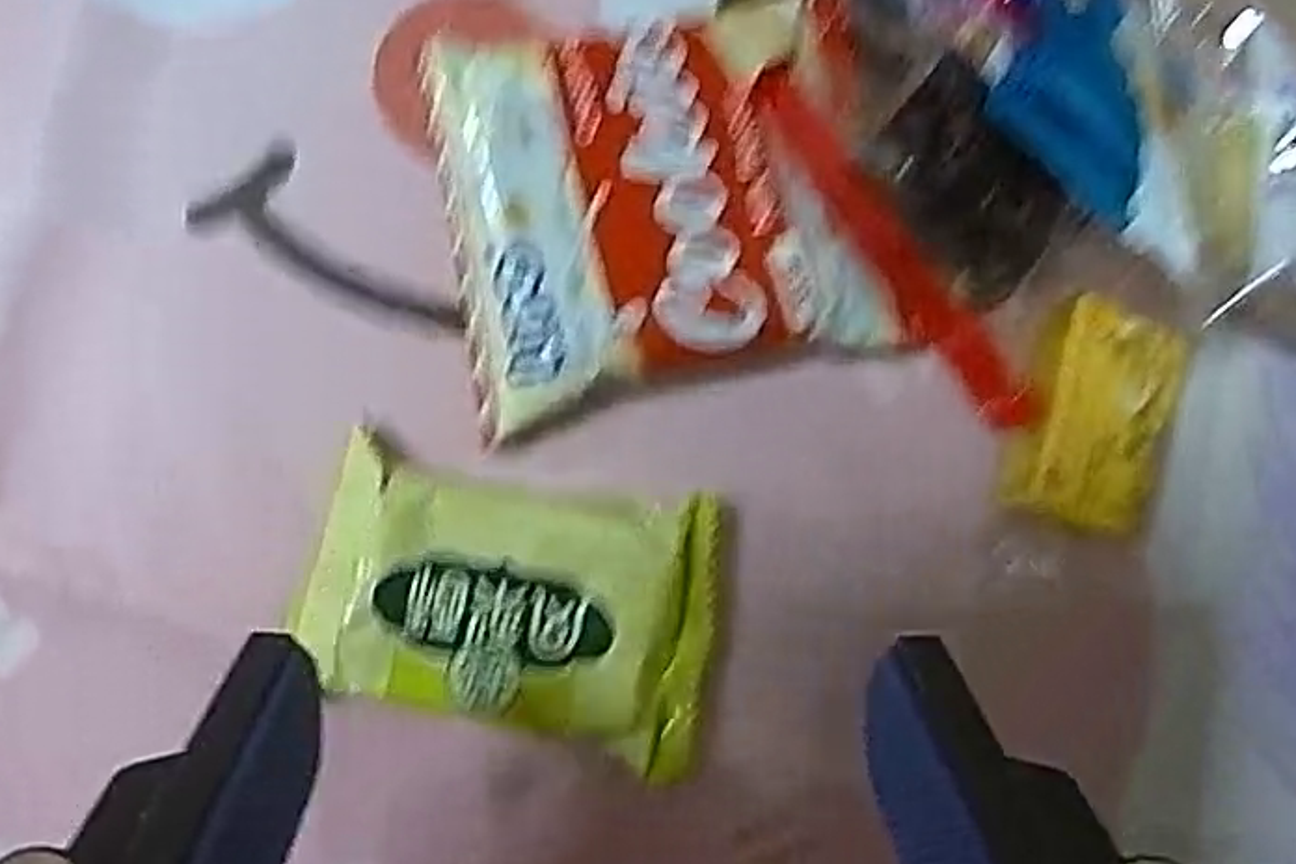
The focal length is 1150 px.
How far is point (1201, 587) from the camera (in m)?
0.22
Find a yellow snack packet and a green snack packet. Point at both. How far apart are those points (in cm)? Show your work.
Yellow snack packet: at (1108, 375), depth ≈ 19.7 cm
Green snack packet: at (561, 619), depth ≈ 17.9 cm
Gap across the image ≈ 10.8 cm
Depth gap = 19.7 − 17.9 = 1.8 cm
Distance = √(gap across the image² + depth gap²) = √(10.8² + 1.8²) = 10.9 cm
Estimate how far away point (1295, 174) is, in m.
0.18
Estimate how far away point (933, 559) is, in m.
0.21
